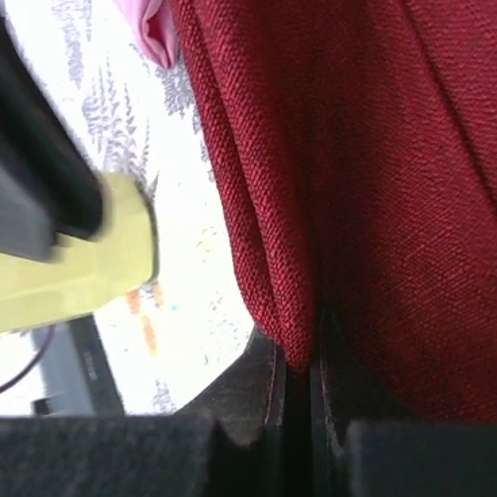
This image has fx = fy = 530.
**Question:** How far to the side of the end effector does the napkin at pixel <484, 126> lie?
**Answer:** 3.4 cm to the right

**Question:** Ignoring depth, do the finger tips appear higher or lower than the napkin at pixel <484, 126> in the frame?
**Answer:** lower

